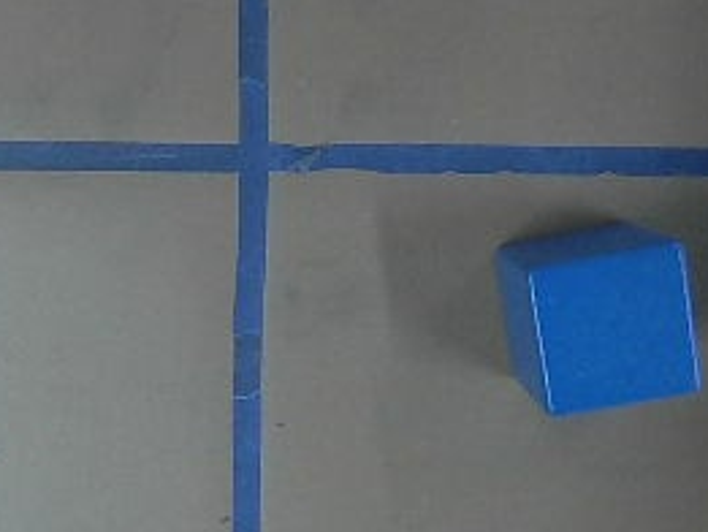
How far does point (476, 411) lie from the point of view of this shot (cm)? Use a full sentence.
In this image, the depth of point (476, 411) is roughly 45.7 centimeters.
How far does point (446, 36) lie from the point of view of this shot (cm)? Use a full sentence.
In this image, the depth of point (446, 36) is roughly 43.6 centimeters.
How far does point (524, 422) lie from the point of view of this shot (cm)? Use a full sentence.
In this image, the depth of point (524, 422) is roughly 46.0 centimeters.
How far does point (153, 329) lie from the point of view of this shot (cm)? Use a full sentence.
In this image, the depth of point (153, 329) is roughly 44.2 centimeters.
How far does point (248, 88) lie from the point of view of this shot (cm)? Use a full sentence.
In this image, the depth of point (248, 88) is roughly 43.2 centimeters.
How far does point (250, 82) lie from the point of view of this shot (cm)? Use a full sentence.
In this image, the depth of point (250, 82) is roughly 43.2 centimeters.
